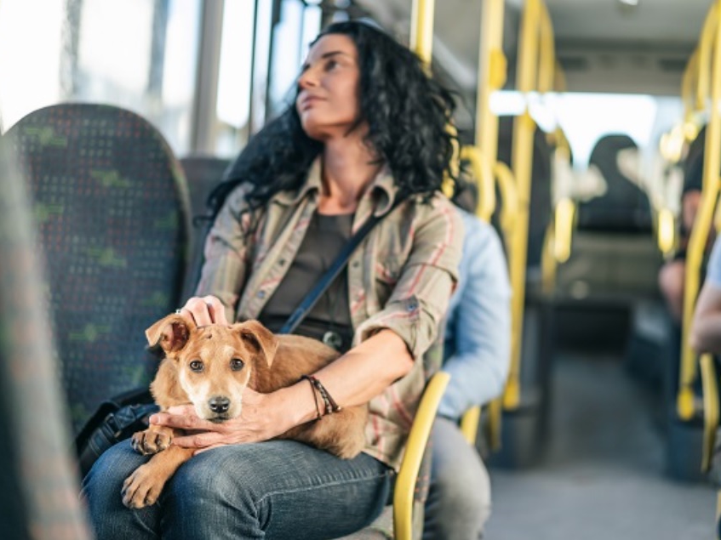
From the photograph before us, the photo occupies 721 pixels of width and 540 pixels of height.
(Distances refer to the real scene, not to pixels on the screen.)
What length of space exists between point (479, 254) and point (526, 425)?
194 centimetres

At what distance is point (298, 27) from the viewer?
3.35 metres

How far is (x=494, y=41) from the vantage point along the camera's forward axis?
386 centimetres

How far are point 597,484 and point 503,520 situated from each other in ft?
2.30

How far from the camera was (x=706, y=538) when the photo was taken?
323 cm

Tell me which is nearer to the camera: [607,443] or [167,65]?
[167,65]

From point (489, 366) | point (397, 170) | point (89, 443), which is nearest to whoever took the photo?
point (89, 443)

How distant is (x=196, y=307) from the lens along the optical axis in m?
1.36

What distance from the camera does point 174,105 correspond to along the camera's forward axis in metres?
3.89

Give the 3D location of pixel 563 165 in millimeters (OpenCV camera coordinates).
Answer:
(1578, -815, 8268)

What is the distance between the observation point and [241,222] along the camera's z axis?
1774 millimetres

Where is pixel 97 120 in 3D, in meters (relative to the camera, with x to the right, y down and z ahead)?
(-0.48, -0.27, 1.92)

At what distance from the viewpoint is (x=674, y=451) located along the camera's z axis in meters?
4.01

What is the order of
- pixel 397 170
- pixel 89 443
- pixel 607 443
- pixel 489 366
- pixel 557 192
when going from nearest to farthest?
pixel 89 443 → pixel 397 170 → pixel 489 366 → pixel 607 443 → pixel 557 192

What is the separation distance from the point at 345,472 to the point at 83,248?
26.5 inches

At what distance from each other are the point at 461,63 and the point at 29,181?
18.6 ft

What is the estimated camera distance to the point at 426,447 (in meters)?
1.67

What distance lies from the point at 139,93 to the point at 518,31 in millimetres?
3802

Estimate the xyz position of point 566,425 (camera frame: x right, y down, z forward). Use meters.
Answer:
(0.99, 0.75, 5.12)

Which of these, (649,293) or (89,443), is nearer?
(89,443)

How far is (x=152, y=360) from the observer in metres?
1.78

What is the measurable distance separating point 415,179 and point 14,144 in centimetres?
71

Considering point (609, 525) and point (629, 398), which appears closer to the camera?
point (609, 525)
